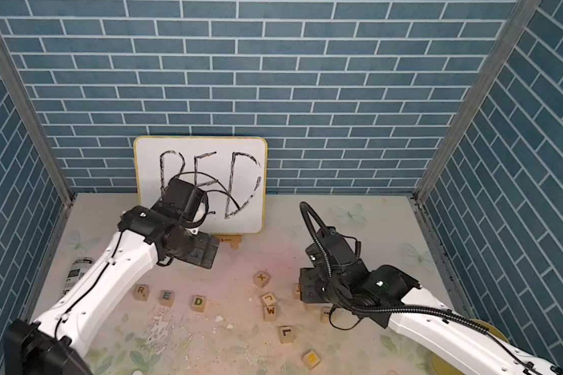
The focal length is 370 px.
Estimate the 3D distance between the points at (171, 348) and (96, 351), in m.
0.179
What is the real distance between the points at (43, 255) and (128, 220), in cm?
71.4
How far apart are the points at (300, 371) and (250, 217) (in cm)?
41.8
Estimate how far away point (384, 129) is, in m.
1.077
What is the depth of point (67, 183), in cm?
123.2
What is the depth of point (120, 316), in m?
0.958
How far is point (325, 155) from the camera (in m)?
1.147
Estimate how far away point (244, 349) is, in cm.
90.4
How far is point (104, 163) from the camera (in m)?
1.174
